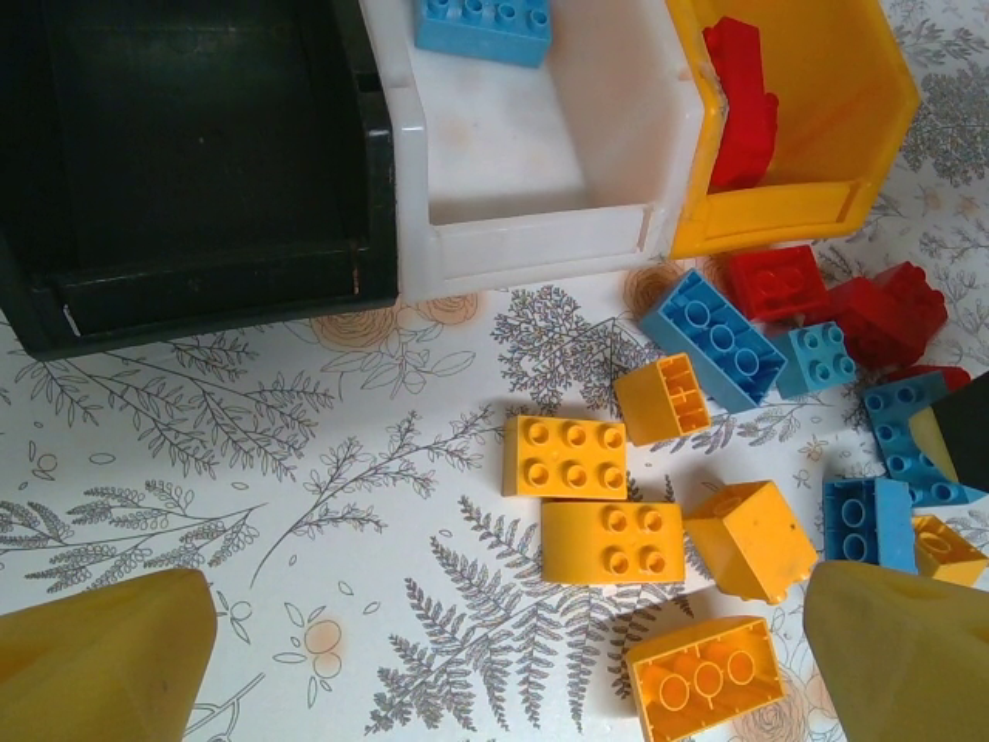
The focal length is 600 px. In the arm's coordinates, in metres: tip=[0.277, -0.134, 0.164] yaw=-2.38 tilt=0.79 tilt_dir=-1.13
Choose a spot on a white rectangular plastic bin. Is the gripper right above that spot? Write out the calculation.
White rectangular plastic bin: at (524, 240)
Where the gripper would land: (393, 570)
Error right in the image ≈ 0.041 m
Error up in the image ≈ 0.123 m
Image right, in the arm's axes = (cos(yaw), sin(yaw)) = (cos(-2.38), sin(-2.38)) = (-0.724, -0.690)
Image up, in the arm's axes = (-sin(yaw), cos(yaw)) = (0.690, -0.724)
Move = error right × image right + error up × image up = 0.041 × (-0.724, -0.690) + 0.123 × (0.690, -0.724) = (0.055, -0.117) m
Target = tip + move = (0.277, -0.134) + (0.055, -0.117) = (0.332, -0.251) m
Distance to move = √(0.055² + (-0.117)²) = 0.129 m
Lined up (within 0.02 m)? 0.129 ≥ 0.02, so no
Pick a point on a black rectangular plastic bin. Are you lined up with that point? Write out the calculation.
Black rectangular plastic bin: at (186, 288)
Where the gripper would land: (393, 570)
Error right in the image ≈ -0.076 m
Error up in the image ≈ 0.089 m
Image right, in the arm's axes = (cos(yaw), sin(yaw)) = (cos(-2.38), sin(-2.38)) = (-0.724, -0.690)
Image up, in the arm's axes = (-sin(yaw), cos(yaw)) = (0.690, -0.724)
Move = error right × image right + error up × image up = -0.076 × (-0.724, -0.690) + 0.089 × (0.690, -0.724) = (0.116, -0.012) m
Target = tip + move = (0.277, -0.134) + (0.116, -0.012) = (0.393, -0.146) m
Distance to move = √(0.116² + (-0.012)²) = 0.117 m
Lined up (within 0.02 m)? 0.117 ≥ 0.02, so no
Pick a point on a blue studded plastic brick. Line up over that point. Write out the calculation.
Blue studded plastic brick: at (482, 23)
Where the gripper would land: (393, 570)
Error right in the image ≈ 0.029 m
Error up in the image ≈ 0.243 m
Image right, in the arm's axes = (cos(yaw), sin(yaw)) = (cos(-2.38), sin(-2.38)) = (-0.724, -0.690)
Image up, in the arm's axes = (-sin(yaw), cos(yaw)) = (0.690, -0.724)
Move = error right × image right + error up × image up = 0.029 × (-0.724, -0.690) + 0.243 × (0.690, -0.724) = (0.147, -0.196) m
Target = tip + move = (0.277, -0.134) + (0.147, -0.196) = (0.424, -0.330) m
Distance to move = √(0.147² + (-0.196)²) = 0.245 m
Lined up before moving (within 0.02 m)? 0.245 ≥ 0.02, so no
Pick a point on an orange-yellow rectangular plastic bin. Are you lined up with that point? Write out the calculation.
Orange-yellow rectangular plastic bin: at (773, 209)
Where the gripper would land: (393, 570)
Error right in the image ≈ 0.165 m
Error up in the image ≈ 0.157 m
Image right, in the arm's axes = (cos(yaw), sin(yaw)) = (cos(-2.38), sin(-2.38)) = (-0.724, -0.690)
Image up, in the arm's axes = (-sin(yaw), cos(yaw)) = (0.690, -0.724)
Move = error right × image right + error up × image up = 0.165 × (-0.724, -0.690) + 0.157 × (0.690, -0.724) = (-0.011, -0.228) m
Target = tip + move = (0.277, -0.134) + (-0.011, -0.228) = (0.266, -0.362) m
Distance to move = √((-0.011)² + (-0.228)²) = 0.228 m
Lined up (within 0.02 m)? 0.228 ≥ 0.02, so no
